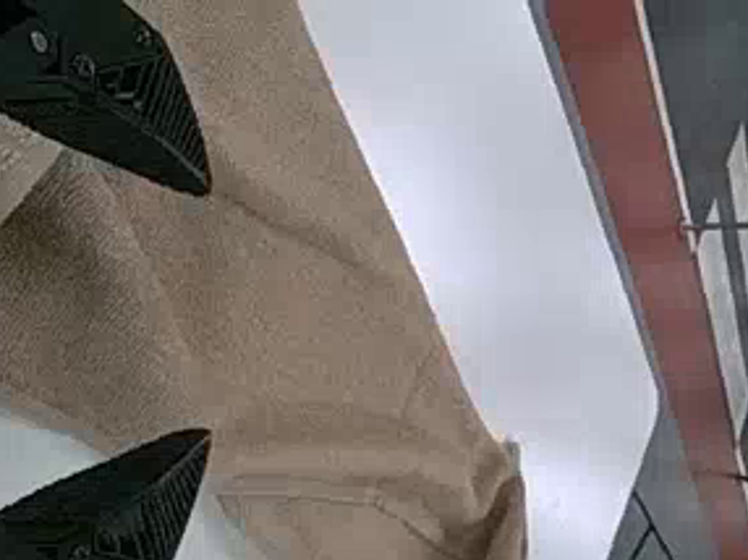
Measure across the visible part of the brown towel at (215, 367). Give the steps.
Actual size ≈ 20.7 cm
Endpoints: (80, 433), (412, 273)
Apparent size = √((412 - 80)² + (433 - 273)²) = 369 px
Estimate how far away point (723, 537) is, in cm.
465.2
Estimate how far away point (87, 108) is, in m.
0.137
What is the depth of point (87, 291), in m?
0.235
